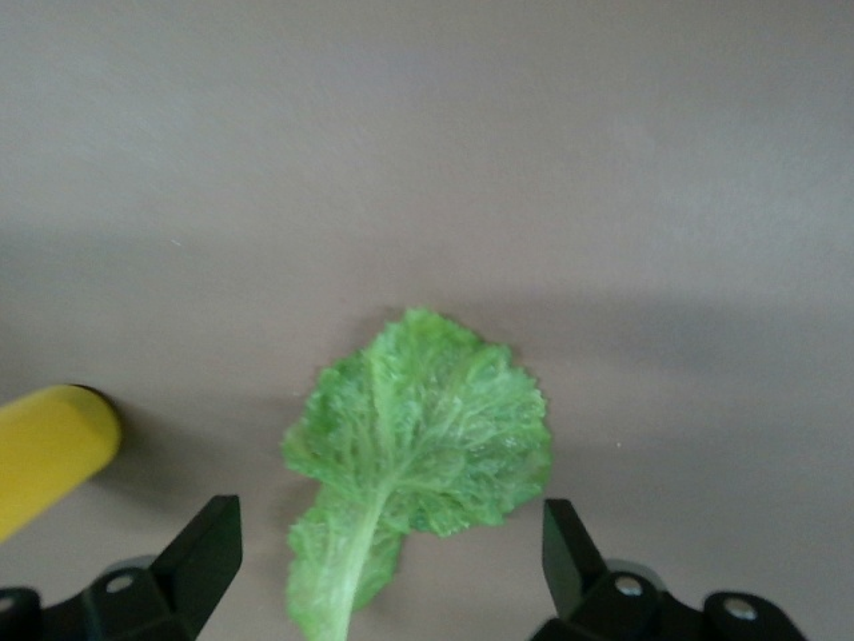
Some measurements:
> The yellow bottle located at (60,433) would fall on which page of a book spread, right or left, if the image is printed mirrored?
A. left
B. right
B.
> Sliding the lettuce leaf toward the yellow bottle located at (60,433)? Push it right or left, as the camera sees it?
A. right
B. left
B.
